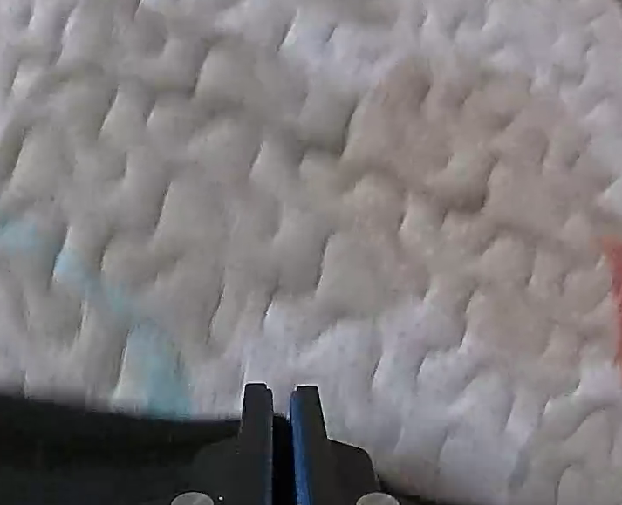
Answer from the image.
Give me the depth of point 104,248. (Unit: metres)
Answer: 0.139 m
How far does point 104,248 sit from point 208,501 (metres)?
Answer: 0.085 m
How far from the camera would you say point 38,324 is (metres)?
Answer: 0.131 m
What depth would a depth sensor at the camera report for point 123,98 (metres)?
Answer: 0.148 m
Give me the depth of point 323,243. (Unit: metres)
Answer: 0.153 m
